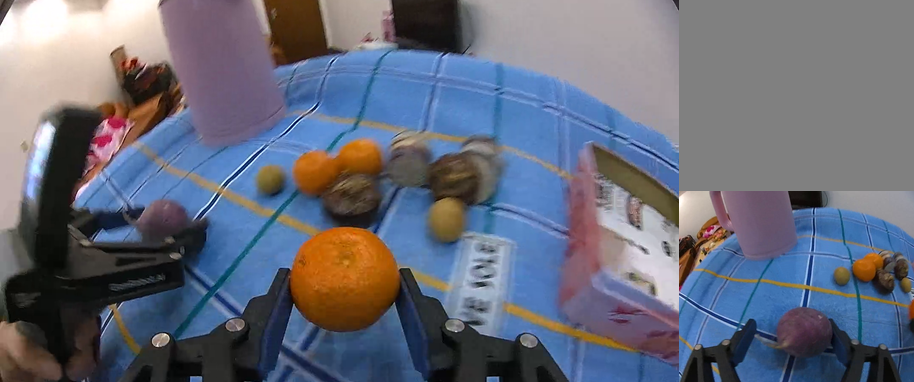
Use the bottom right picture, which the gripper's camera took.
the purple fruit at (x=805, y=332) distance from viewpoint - 2.9 in
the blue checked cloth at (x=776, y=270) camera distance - 7.2 in
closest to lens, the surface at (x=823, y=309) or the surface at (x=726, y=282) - the surface at (x=823, y=309)
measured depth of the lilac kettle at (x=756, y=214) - 5.6 in
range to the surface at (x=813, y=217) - 10.1 in
